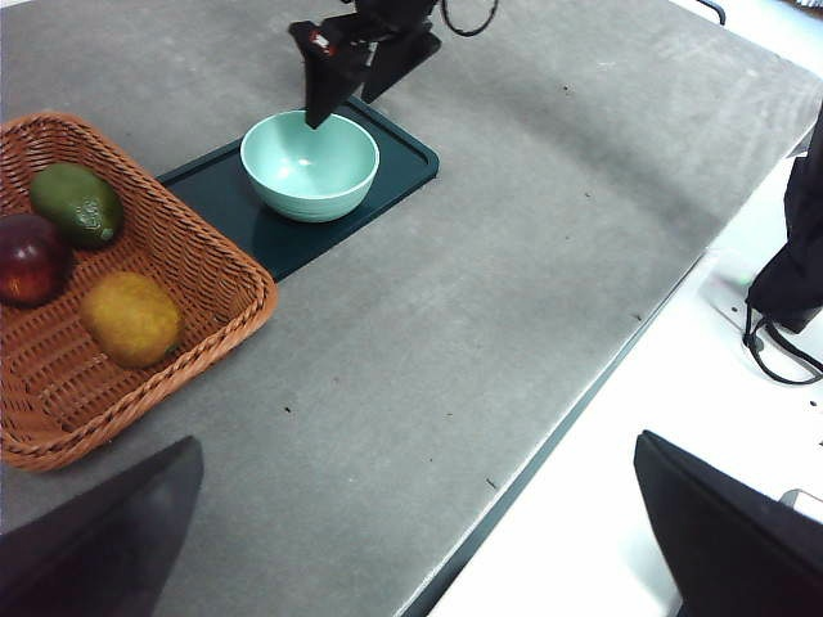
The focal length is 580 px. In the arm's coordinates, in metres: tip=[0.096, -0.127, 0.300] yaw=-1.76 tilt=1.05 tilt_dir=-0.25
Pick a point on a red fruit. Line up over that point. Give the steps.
Red fruit: pixel (27, 259)
Spot straight below the gripper: below the picture
Offset right in the picture ≈ -0.257 m
Offset up in the picture ≈ 0.235 m
Picture right, in the arm's axes = (cos(yaw), sin(yaw)) = (cos(-1.76), sin(-1.76)) = (-0.188, -0.982)
Picture up, in the arm's axes = (-sin(yaw), cos(yaw)) = (0.982, -0.188)
Move = offset right × picture right + offset up × picture up = -0.257 × (-0.188, -0.982) + 0.235 × (0.982, -0.188) = (0.279, 0.208) m
New position = tip + move = (0.096, -0.127) + (0.279, 0.208) = (0.375, 0.081) m
Distance to move = √(0.279² + 0.208²) = 0.348 m
Lined up before moving (within 0.02 m)? 0.348 ≥ 0.02, so no
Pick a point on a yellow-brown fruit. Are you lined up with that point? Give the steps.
Yellow-brown fruit: pixel (130, 318)
Spot straight below the gripper: below the picture
Offset right in the picture ≈ -0.178 m
Offset up in the picture ≈ 0.195 m
Picture right, in the arm's axes = (cos(yaw), sin(yaw)) = (cos(-1.76), sin(-1.76)) = (-0.188, -0.982)
Picture up, in the arm's axes = (-sin(yaw), cos(yaw)) = (0.982, -0.188)
Move = offset right × picture right + offset up × picture up = -0.178 × (-0.188, -0.982) + 0.195 × (0.982, -0.188) = (0.225, 0.138) m
New position = tip + move = (0.096, -0.127) + (0.225, 0.138) = (0.321, 0.011) m
Distance to move = √(0.225² + 0.138²) = 0.264 m
Lined up (within 0.02 m)? 0.264 ≥ 0.02, so no
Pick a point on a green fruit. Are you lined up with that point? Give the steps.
Green fruit: pixel (79, 202)
Spot straight below the gripper: below the picture
Offset right in the picture ≈ -0.242 m
Offset up in the picture ≈ 0.294 m
Picture right, in the arm's axes = (cos(yaw), sin(yaw)) = (cos(-1.76), sin(-1.76)) = (-0.188, -0.982)
Picture up, in the arm's axes = (-sin(yaw), cos(yaw)) = (0.982, -0.188)
Move = offset right × picture right + offset up × picture up = -0.242 × (-0.188, -0.982) + 0.294 × (0.982, -0.188) = (0.334, 0.182) m
New position = tip + move = (0.096, -0.127) + (0.334, 0.182) = (0.430, 0.055) m
Distance to move = √(0.334² + 0.182²) = 0.380 m
Lined up (within 0.02 m)? 0.380 ≥ 0.02, so no
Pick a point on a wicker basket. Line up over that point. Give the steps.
Wicker basket: pixel (180, 237)
Spot straight below the gripper: below the picture
Offset right in the picture ≈ -0.166 m
Offset up in the picture ≈ 0.278 m
Picture right, in the arm's axes = (cos(yaw), sin(yaw)) = (cos(-1.76), sin(-1.76)) = (-0.188, -0.982)
Picture up, in the arm's axes = (-sin(yaw), cos(yaw)) = (0.982, -0.188)
Move = offset right × picture right + offset up × picture up = -0.166 × (-0.188, -0.982) + 0.278 × (0.982, -0.188) = (0.304, 0.111) m
New position = tip + move = (0.096, -0.127) + (0.304, 0.111) = (0.400, -0.016) m
Distance to move = √(0.304² + 0.111²) = 0.324 m
Lined up before moving (within 0.02 m)? 0.324 ≥ 0.02, so no
